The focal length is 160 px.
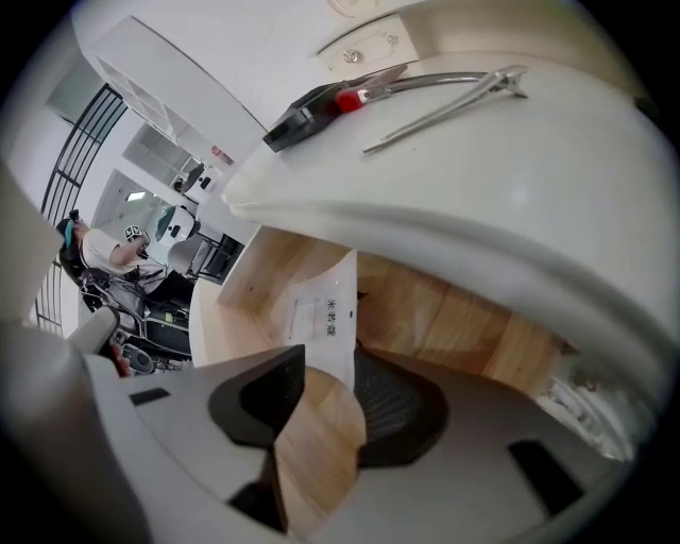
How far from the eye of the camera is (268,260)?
0.257m

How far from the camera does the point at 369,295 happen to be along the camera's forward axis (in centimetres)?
17.7

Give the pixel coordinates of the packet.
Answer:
[325,312]

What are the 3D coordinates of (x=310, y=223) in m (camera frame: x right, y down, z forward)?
(-0.009, -0.022, 0.070)

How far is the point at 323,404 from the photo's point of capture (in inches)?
5.97

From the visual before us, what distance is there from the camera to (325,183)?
0.061 metres

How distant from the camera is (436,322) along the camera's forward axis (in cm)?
13.2

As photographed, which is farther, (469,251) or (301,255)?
(301,255)

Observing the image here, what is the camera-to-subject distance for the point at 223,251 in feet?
6.800

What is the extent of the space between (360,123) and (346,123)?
0.014 meters

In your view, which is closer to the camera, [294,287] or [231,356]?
[231,356]

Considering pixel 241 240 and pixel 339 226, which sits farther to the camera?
pixel 241 240

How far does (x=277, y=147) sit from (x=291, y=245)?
0.557 ft

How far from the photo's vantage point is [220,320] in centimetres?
19.5

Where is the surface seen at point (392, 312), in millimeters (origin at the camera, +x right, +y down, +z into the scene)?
(63, 43, 157)

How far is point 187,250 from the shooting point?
4.658 ft

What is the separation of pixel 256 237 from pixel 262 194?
0.148 meters

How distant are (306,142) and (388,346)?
0.190m
